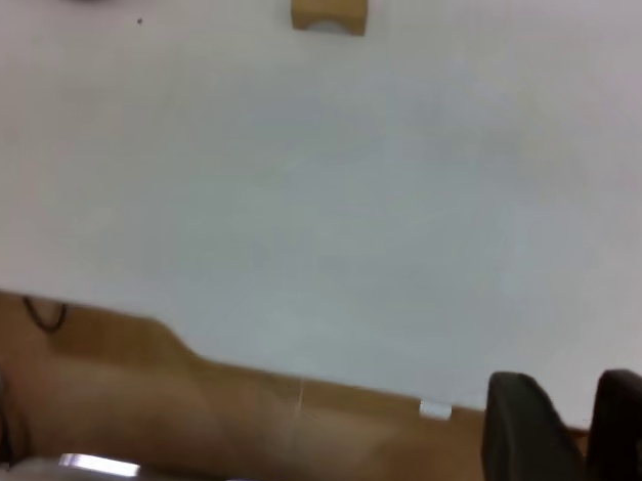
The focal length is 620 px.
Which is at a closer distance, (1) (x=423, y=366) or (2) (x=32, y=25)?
(1) (x=423, y=366)

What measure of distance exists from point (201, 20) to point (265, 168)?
0.144 m

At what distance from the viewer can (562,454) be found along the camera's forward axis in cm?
9.3

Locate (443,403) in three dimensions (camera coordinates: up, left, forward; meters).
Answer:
(-0.119, -0.089, 0.455)

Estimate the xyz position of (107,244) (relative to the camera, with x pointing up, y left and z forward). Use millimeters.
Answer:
(-3, 167, 487)

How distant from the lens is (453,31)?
0.524 metres

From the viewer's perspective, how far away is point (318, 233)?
48.6cm

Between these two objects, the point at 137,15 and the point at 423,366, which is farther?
the point at 137,15

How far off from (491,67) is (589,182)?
0.399 ft

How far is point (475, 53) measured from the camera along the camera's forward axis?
0.519 meters

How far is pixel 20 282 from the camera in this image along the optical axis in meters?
0.481

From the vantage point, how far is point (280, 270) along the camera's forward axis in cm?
47.9

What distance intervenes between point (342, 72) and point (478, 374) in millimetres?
264

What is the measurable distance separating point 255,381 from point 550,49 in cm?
67.0

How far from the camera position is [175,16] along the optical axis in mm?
533

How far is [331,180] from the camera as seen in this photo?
0.496 m

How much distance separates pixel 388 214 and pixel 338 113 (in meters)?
0.095

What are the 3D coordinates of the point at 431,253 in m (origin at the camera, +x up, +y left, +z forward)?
(-0.010, -0.085, 0.480)

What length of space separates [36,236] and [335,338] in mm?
247

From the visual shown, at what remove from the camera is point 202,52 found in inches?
20.67
